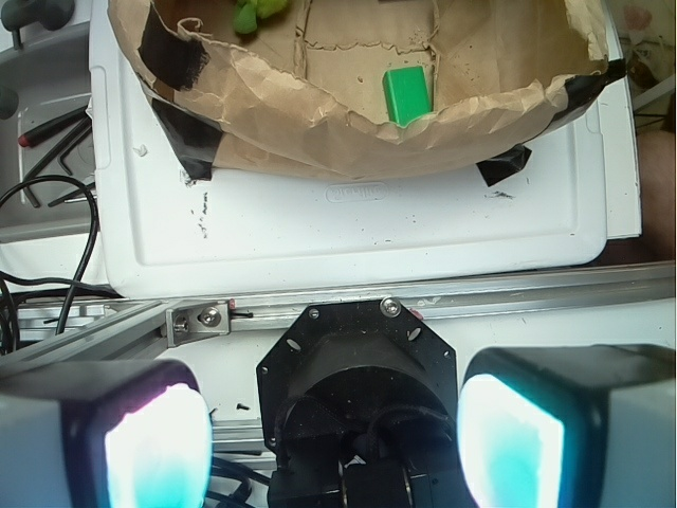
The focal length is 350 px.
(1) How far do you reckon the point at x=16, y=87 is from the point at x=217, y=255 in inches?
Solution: 10.5
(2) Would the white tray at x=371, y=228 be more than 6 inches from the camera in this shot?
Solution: yep
